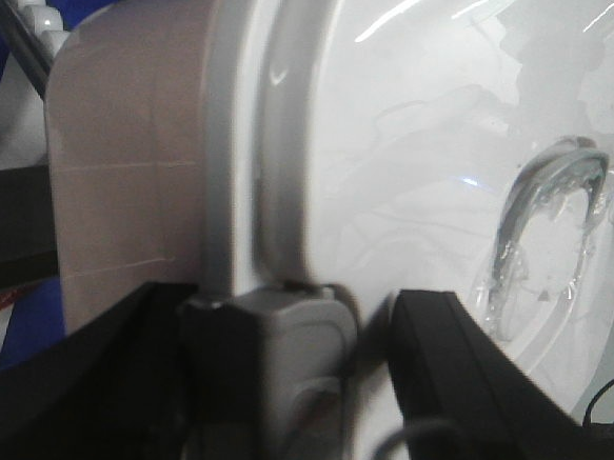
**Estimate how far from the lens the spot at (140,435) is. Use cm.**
6.8 cm.

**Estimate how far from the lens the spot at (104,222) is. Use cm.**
10.6 cm.

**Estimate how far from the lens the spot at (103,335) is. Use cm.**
8.1 cm.

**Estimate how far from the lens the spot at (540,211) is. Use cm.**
16.3 cm.

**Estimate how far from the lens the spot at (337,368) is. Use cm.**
10.2 cm.

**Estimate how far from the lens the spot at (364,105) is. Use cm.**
9.3 cm.

